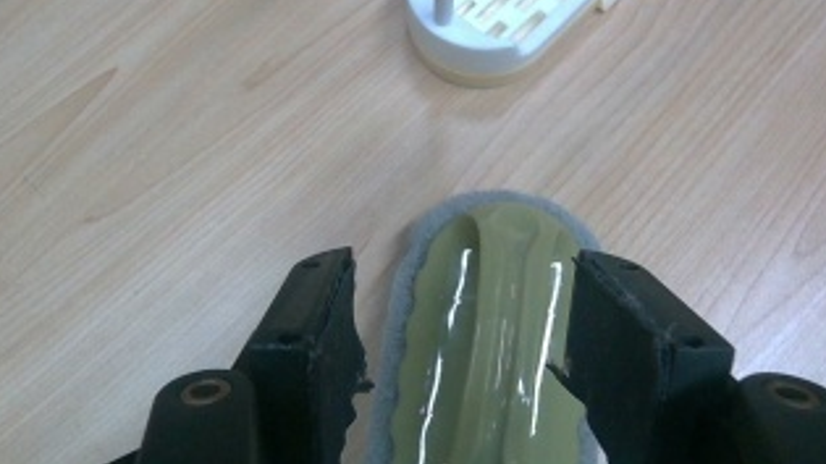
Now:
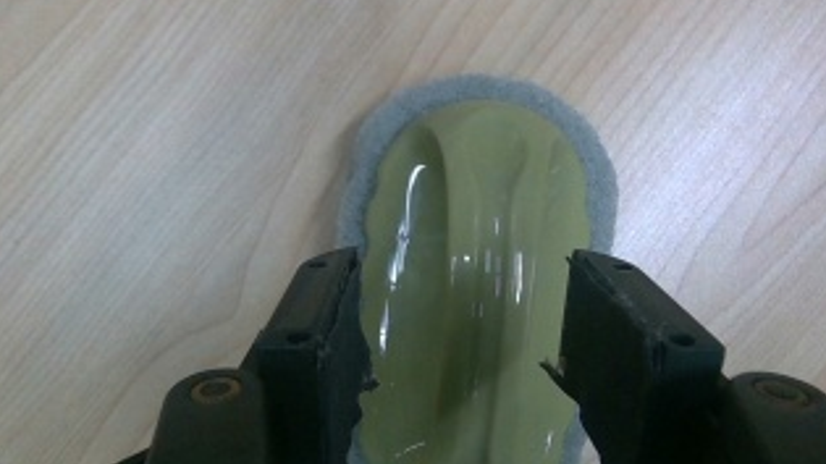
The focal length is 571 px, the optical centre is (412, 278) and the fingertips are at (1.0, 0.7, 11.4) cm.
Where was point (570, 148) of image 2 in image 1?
[574, 238]
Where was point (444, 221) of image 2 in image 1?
[476, 282]
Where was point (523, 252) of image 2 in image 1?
[534, 304]
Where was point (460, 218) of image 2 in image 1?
[488, 275]
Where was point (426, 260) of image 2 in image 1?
[460, 312]
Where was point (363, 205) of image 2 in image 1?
[413, 274]
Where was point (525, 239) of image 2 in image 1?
[535, 294]
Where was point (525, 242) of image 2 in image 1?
[535, 296]
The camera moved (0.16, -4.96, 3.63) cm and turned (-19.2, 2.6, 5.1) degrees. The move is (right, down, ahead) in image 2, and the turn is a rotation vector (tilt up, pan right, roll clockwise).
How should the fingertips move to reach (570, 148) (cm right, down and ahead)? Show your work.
Match in image 1: (574, 238)
Lens distortion: small
Without the rotation = (574, 238) rotated by (19.2, -2.6, -5.1) degrees = (546, 20)
Shift in y = 20 − 148 = -128 px
Pixels from centre = 20 − 278 = -258 px
Depth = (focal length × move down − pixels from centre × move ahead) ÷ shift = (571 × (-4.96) − (-258) × 3.63) ÷ (-128) = (-2832.16 − (-936.54)) ÷ (-128) = -1895.62 ÷ (-128) = 14.8 cm
Right of the camera = (x − centre x) × depth ÷ focal length = (570 − 412) × 14.8 ÷ 571 = 4.1 cm
Down from the camera = (y − centre y) × depth ÷ focal length = (148 − 278) × 14.8 ÷ 571 = -3.4 cm
Offset = (right, down, depth) − fingertips = (4.1, -3.4, 14.8) − (1.0, 0.7, 11.4) = (3.1, -4.1, 3.4) cm
Between the fingers? no
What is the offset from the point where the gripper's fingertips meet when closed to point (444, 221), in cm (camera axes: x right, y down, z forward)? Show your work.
Match in image 1: (476, 282)
Lens distortion: small
Without the rotation = (476, 282) rotated by (19.2, -2.6, -5.1) degrees = (444, 79)
Shift in y = 79 − 221 = -142 px
Pixels from centre = 79 − 278 = -199 px
Depth = (focal length × move down − pixels from centre × move ahead) ÷ shift = (571 × (-4.96) − (-199) × 3.63) ÷ (-142) = (-2832.16 − (-722.37)) ÷ (-142) = -2109.79 ÷ (-142) = 14.9 cm
Right of the camera = (x − centre x) × depth ÷ focal length = (444 − 412) × 14.9 ÷ 571 = 0.8 cm
Down from the camera = (y − centre y) × depth ÷ focal length = (221 − 278) × 14.9 ÷ 571 = -1.5 cm
Offset = (right, down, depth) − fingertips = (0.8, -1.5, 14.9) − (1.0, 0.7, 11.4) = (-0.2, -2.2, 3.5) cm
Between the fingers? no
